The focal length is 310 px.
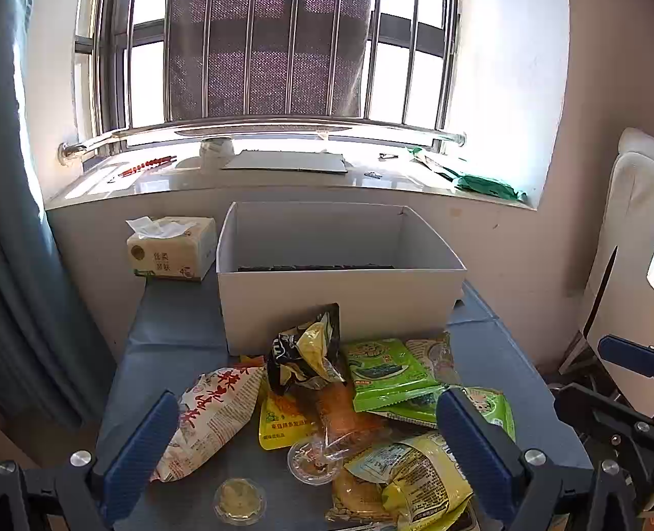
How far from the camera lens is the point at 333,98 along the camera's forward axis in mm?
890

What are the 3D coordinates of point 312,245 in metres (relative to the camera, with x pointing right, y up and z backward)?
(-0.025, 0.034, -0.526)

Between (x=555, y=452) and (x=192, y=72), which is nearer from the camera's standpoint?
(x=555, y=452)

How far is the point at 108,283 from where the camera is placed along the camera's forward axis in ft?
1.89

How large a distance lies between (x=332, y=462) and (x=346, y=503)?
4.0 cm

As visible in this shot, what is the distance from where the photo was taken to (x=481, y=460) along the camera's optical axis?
0.229 ft

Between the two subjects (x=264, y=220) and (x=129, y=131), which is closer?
(x=264, y=220)

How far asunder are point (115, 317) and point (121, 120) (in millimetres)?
698

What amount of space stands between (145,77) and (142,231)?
2.289 ft

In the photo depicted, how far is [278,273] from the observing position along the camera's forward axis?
1.021 ft

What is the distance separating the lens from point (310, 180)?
1.978ft

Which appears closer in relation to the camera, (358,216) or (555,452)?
(555,452)

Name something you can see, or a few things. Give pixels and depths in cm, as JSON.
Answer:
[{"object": "yellow cake", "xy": [239, 500], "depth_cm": 20.5}, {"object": "white-and-red puffed bag", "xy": [209, 416], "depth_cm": 23.7}]

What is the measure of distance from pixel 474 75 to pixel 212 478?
1240mm

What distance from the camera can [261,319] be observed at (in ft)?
1.12

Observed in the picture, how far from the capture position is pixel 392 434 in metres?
0.24

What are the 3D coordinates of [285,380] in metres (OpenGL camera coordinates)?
(-0.038, -0.108, -0.279)

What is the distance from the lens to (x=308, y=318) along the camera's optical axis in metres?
0.35
